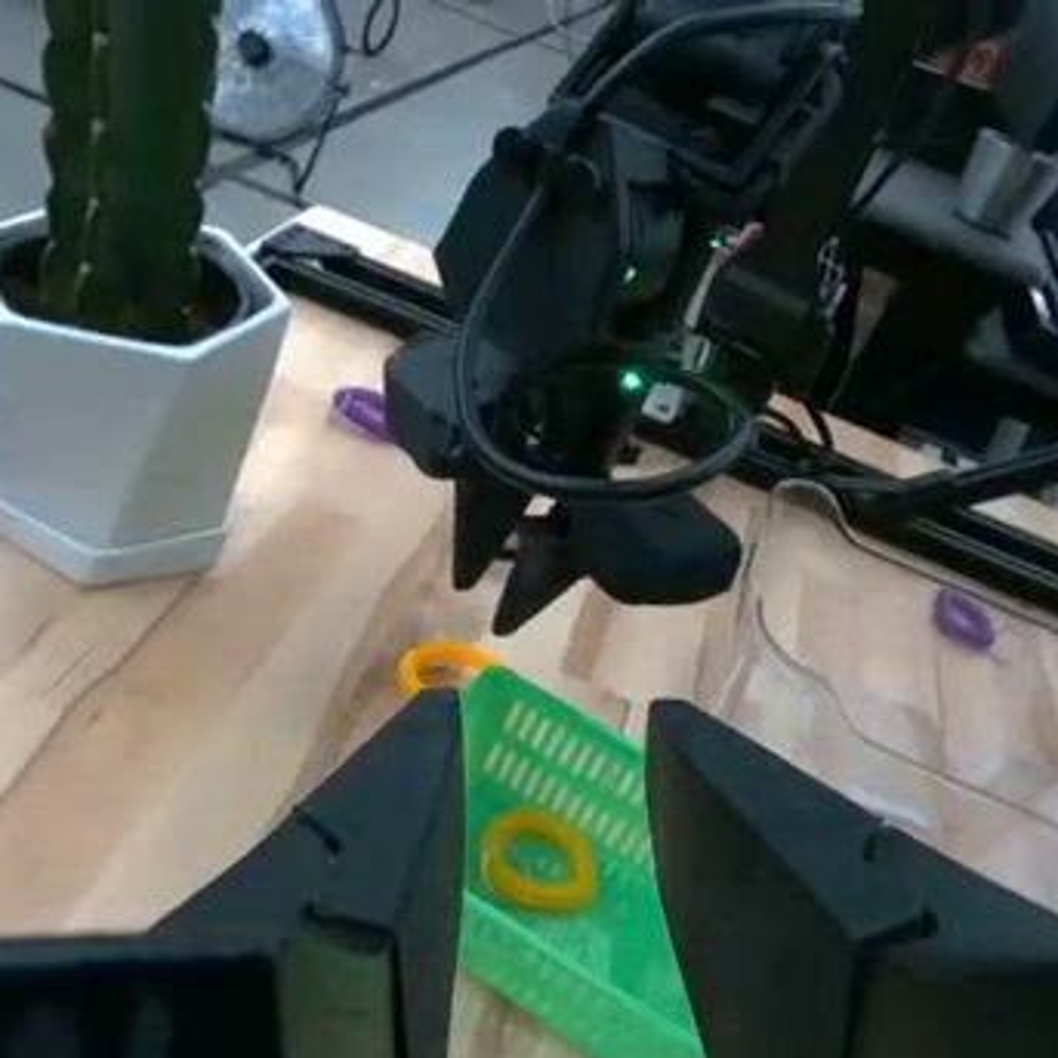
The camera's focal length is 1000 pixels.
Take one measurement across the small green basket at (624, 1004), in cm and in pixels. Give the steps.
True size ≈ 15.7 cm
Edge pixels: (512, 674), (590, 1052)
Size in pixels = √((590 − 512)² + (1052 − 674)²) = 386 px
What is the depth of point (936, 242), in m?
1.005
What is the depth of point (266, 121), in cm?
347.3
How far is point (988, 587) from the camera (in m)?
0.762
